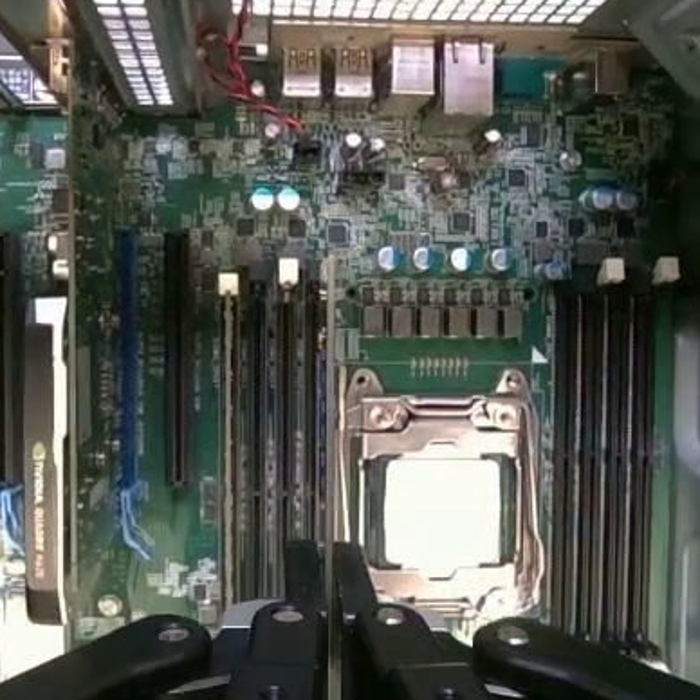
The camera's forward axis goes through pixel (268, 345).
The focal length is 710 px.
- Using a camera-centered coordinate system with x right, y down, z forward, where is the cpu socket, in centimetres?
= (6.2, 5.3, 25.8)
